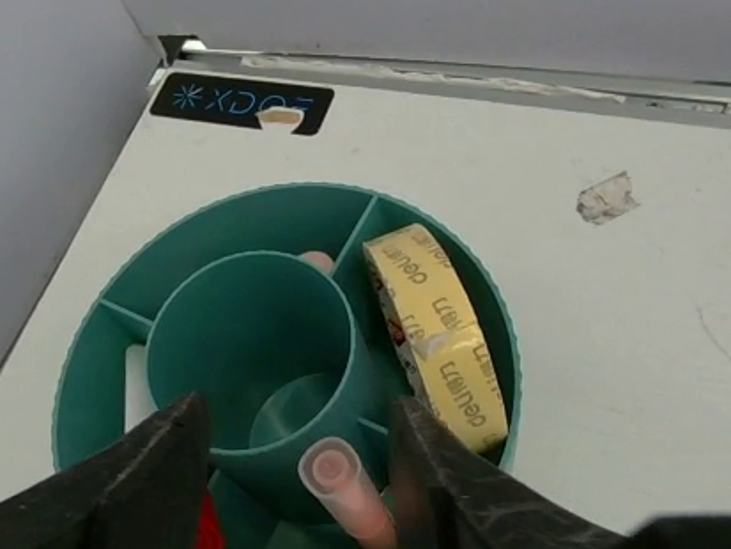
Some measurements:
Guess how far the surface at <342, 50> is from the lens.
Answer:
43.6 centimeters.
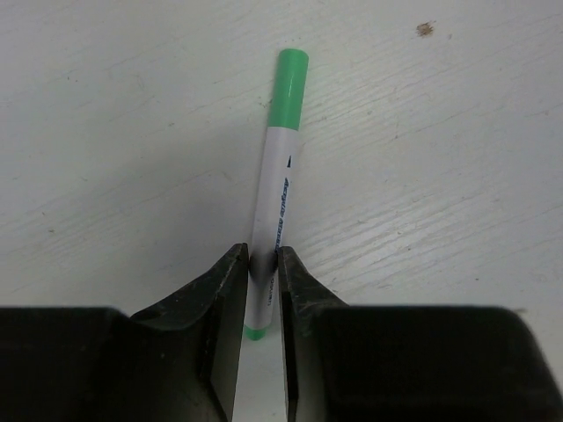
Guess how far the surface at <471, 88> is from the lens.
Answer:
14.6 centimeters.
